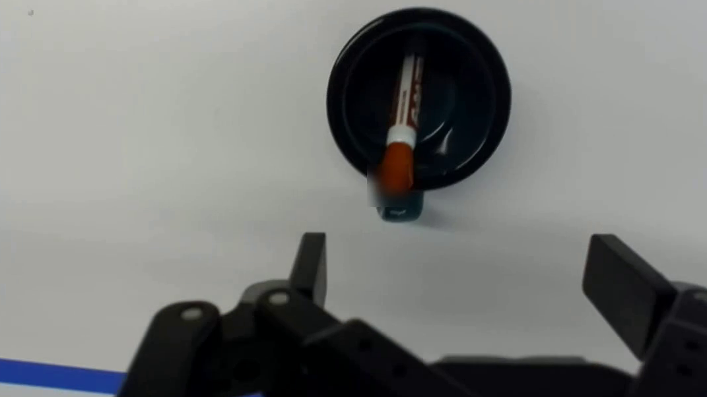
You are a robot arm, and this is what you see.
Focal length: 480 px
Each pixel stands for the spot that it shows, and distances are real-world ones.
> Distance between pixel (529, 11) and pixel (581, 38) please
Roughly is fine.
roughly 2 inches
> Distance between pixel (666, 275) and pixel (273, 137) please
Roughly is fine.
roughly 14 inches
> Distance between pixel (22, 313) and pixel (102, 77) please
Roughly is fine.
roughly 8 inches
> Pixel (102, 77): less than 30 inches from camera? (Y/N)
Y
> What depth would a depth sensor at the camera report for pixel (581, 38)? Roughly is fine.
roughly 14 inches
